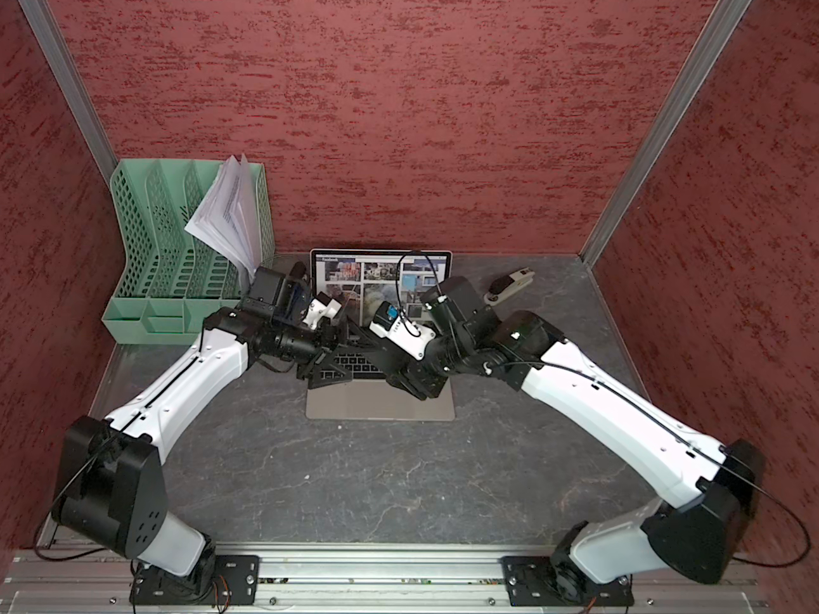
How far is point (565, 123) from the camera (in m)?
0.98
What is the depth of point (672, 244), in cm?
95.7
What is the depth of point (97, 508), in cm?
44.7
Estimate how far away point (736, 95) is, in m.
0.80
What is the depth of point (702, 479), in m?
0.41
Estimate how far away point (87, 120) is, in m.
0.95
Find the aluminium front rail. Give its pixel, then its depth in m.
(414, 585), 0.768 m
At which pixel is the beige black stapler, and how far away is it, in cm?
(501, 286), 111.0 cm
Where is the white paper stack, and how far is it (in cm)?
(229, 216), 89.3 cm
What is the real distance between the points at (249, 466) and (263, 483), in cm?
4.4
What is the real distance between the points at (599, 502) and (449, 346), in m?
0.50
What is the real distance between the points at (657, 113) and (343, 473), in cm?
97.3
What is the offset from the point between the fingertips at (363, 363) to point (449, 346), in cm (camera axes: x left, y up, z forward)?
-11.1, 4.3, -14.8
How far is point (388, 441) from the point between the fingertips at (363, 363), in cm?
23.5
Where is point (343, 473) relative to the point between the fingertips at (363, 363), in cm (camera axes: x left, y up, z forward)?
3.5, -22.3, 10.4
